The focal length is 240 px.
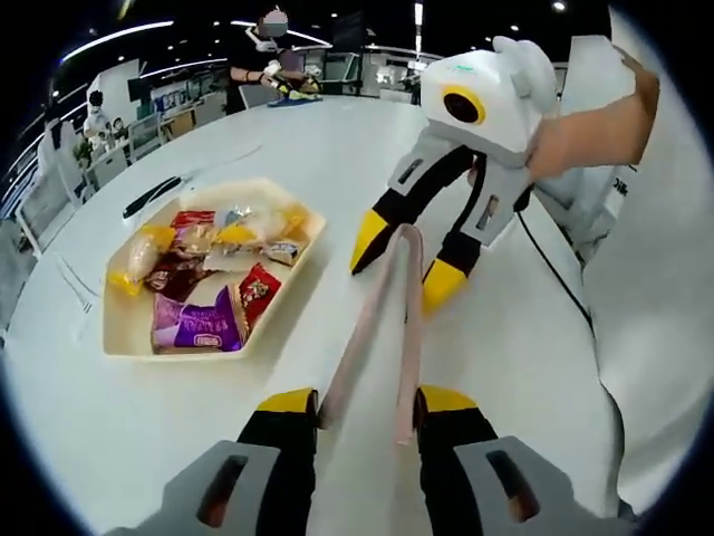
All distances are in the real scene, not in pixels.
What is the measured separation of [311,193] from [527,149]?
23.1 centimetres

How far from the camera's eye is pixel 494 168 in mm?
130

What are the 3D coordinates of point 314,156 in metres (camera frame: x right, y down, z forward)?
(-0.080, -0.205, 0.354)

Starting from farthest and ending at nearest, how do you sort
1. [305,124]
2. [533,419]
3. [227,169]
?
[305,124] → [227,169] → [533,419]

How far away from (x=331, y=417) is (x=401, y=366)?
0.171 ft

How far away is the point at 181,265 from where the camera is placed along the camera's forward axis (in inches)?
5.94

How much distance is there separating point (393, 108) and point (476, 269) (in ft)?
3.739

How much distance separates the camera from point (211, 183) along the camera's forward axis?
28.4cm

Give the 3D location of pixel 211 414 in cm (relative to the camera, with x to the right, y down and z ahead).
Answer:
(-8.9, 8.0, 10.1)

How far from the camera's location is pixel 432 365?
0.139m

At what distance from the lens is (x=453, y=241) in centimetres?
14.0

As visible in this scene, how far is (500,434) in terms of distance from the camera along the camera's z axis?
0.346 feet

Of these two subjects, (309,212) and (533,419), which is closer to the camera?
(533,419)

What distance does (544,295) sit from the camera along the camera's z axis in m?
0.190

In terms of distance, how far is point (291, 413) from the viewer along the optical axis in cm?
7.8

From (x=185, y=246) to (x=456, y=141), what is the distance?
0.731ft

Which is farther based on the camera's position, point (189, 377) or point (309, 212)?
point (309, 212)

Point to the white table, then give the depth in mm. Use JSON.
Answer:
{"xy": [335, 145], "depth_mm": 405}
